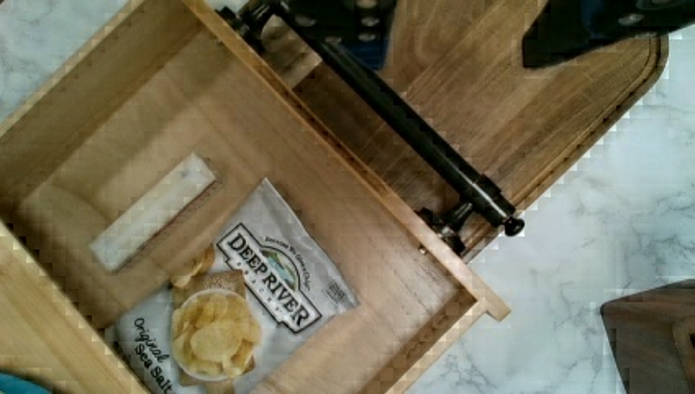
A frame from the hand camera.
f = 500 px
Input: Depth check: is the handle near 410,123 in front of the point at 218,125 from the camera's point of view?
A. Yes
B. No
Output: A
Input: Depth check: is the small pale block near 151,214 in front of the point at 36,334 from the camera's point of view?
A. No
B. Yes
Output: A
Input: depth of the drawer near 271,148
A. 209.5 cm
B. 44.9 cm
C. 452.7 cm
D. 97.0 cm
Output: B
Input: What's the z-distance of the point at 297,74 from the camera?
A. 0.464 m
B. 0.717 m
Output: A
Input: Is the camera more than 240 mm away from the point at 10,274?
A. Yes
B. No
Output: A
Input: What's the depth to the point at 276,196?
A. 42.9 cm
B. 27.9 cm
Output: A
